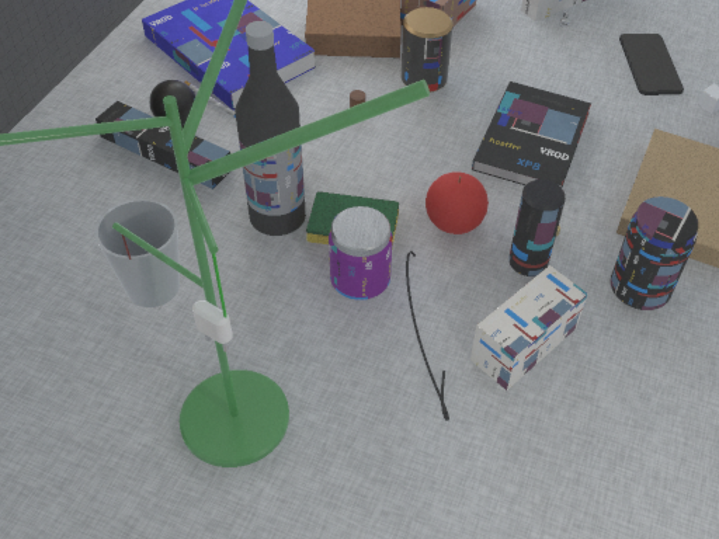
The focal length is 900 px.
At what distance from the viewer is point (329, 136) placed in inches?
52.28

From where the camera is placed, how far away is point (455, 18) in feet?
4.899

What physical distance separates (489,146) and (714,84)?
0.394m

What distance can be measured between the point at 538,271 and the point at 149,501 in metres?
0.547

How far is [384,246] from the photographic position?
1.075 metres

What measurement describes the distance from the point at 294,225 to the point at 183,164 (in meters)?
0.492

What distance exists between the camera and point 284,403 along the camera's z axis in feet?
3.367

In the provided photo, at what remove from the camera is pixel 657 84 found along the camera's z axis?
4.597ft

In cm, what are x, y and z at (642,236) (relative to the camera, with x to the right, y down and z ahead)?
(33.6, -3.9, 104.2)

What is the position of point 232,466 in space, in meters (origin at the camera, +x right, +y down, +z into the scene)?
(-0.138, 0.215, 0.987)

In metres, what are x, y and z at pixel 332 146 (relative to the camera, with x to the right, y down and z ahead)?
(-0.040, -0.179, 1.315)

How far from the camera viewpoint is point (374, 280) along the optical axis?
3.625ft

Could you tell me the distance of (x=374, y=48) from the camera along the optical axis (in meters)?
1.433

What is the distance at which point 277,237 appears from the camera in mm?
1202

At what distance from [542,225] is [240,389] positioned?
0.408 metres

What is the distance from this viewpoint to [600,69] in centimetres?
143.7
